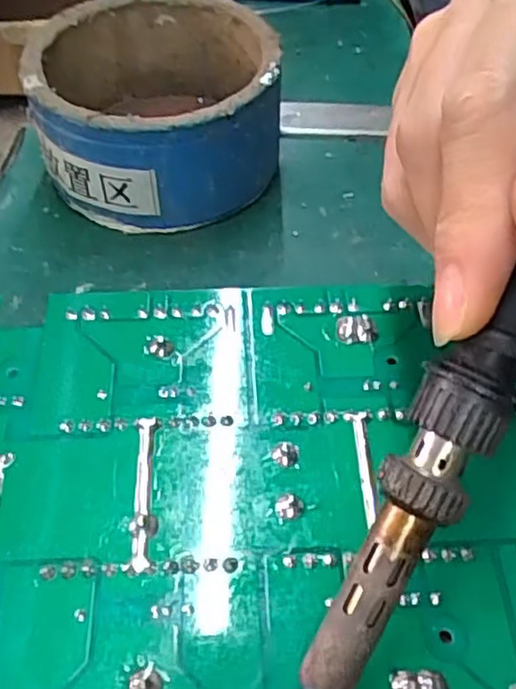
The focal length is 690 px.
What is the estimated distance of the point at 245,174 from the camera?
33.0cm

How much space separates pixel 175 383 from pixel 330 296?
0.189 feet

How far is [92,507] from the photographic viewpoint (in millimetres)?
182

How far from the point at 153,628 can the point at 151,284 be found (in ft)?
0.586

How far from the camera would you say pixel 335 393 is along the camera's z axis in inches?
7.99

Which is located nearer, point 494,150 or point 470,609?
point 494,150

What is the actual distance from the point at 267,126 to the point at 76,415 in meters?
0.185

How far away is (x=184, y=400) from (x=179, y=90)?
0.848 ft

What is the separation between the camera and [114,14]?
35.9cm

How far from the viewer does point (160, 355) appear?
0.687 feet

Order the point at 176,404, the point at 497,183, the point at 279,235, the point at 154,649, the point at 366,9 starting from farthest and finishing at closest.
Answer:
the point at 366,9
the point at 279,235
the point at 176,404
the point at 154,649
the point at 497,183

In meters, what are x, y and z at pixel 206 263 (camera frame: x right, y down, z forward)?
(-0.024, -0.038, 0.320)

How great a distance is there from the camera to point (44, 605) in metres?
0.169

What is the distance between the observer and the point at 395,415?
199mm

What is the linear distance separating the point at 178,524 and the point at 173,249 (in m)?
0.174

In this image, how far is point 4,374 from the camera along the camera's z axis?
20.6cm

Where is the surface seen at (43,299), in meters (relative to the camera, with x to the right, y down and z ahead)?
(-0.095, -0.020, 0.304)

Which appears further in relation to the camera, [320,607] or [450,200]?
[320,607]

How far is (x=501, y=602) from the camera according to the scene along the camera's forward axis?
170 mm

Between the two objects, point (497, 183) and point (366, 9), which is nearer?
point (497, 183)

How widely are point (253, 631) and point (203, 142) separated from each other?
20.8 centimetres

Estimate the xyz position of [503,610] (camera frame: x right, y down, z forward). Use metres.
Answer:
(0.060, 0.065, 0.170)

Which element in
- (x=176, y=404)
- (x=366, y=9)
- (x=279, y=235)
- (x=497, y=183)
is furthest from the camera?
(x=366, y=9)
